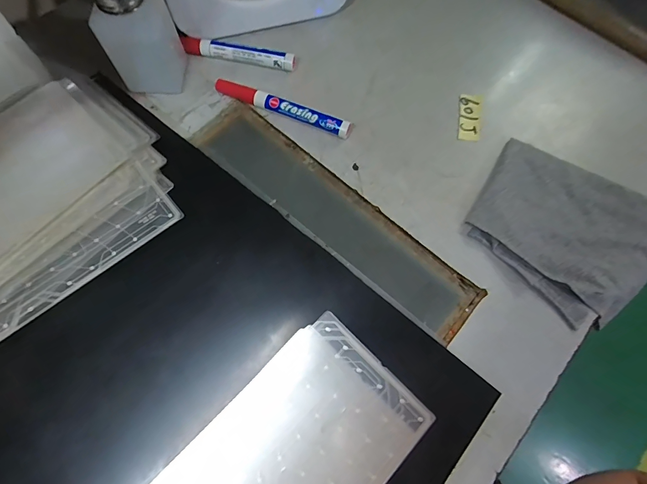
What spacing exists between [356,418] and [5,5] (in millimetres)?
578

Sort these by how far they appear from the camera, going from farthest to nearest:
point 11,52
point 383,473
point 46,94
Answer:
point 46,94 > point 11,52 > point 383,473

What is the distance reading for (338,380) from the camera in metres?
0.269

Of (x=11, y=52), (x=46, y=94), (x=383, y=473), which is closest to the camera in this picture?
(x=383, y=473)

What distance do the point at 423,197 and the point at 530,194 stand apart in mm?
98

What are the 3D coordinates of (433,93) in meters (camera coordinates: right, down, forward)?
(0.113, -0.152, 0.365)

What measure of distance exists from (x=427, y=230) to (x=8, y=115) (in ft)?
1.249

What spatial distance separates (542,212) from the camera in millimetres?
322

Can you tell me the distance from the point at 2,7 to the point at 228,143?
33.2 centimetres

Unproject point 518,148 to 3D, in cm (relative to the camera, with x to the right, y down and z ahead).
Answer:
(18.4, -8.8, 33.5)

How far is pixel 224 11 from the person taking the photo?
36.6 cm

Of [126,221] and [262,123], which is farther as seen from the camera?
[262,123]

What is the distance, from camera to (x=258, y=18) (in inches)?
14.89

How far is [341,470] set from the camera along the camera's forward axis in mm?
249

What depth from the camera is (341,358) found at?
0.899 ft

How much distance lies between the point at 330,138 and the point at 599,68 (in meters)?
0.294

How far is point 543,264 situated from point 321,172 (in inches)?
8.37

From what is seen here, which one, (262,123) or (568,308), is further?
(262,123)

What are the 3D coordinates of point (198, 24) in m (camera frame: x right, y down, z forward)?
(-0.128, -0.224, 0.366)

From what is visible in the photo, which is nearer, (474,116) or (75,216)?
(75,216)

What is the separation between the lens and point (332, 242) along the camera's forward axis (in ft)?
1.027

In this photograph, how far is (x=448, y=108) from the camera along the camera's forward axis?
364mm

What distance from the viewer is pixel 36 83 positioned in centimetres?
31.2
